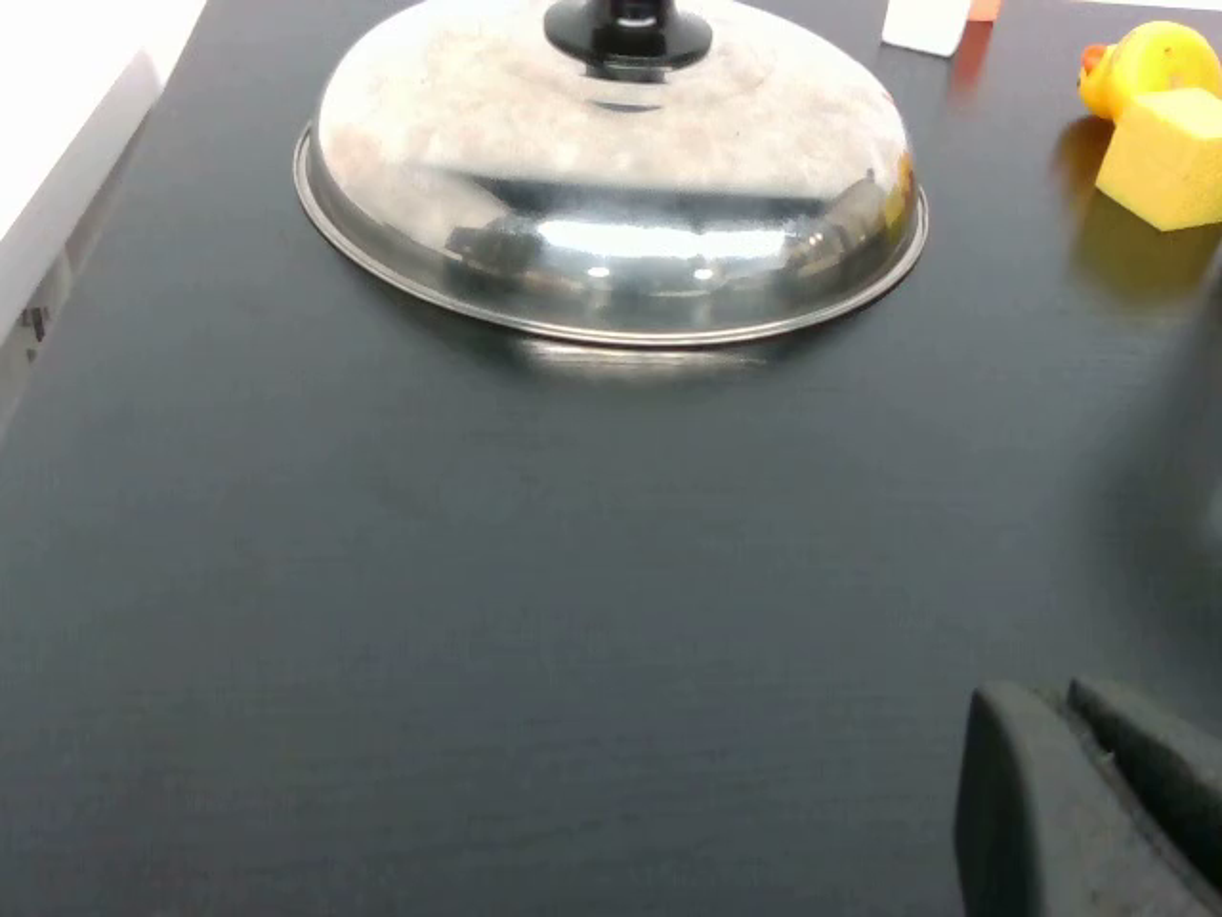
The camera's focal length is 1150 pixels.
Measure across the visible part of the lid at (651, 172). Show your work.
Physical size ≈ 20.5 cm
Edge pixels: (296, 172), (911, 172)
Apparent size = 911 − 296 = 615 px
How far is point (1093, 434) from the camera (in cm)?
30.5
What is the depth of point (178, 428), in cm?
28.0
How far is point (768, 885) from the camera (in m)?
0.20
